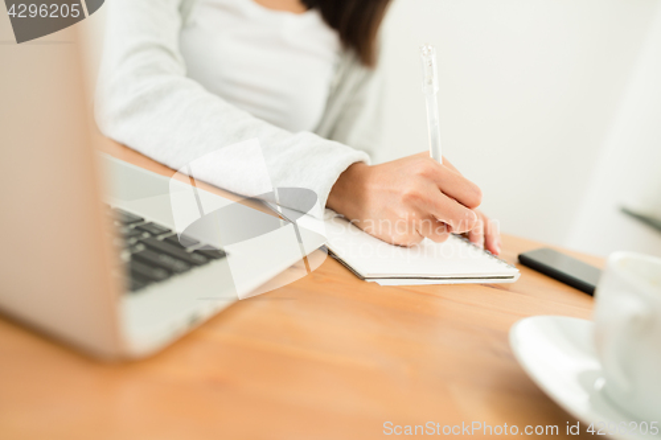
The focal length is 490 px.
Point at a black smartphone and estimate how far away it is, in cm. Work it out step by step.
Pixel: (562, 268)
Edge pixels: (520, 254), (596, 282)
Apparent size = √((596 − 520)² + (282 − 254)²) = 81 px
Actual size ≈ 7.5 cm
Depth = focal length × actual size / apparent size = 490 × 7.5 / 81 = 45.4 cm
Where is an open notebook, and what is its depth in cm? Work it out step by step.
Pixel: (413, 258)
Edge pixels: (299, 223), (516, 276)
Apparent size = √((516 − 299)² + (276 − 223)²) = 223 px
Actual size ≈ 16.7 cm
Depth = focal length × actual size / apparent size = 490 × 16.7 / 223 = 36.7 cm
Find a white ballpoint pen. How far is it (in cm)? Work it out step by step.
Pixel: (431, 98)
Edge pixels: (427, 45), (439, 163)
Apparent size = √((439 − 427)² + (163 − 45)²) = 119 px
Actual size ≈ 9.9 cm
Depth = focal length × actual size / apparent size = 490 × 9.9 / 119 = 40.8 cm
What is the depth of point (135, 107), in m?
0.457
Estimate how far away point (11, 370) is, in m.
0.179
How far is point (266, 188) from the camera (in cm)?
40.8
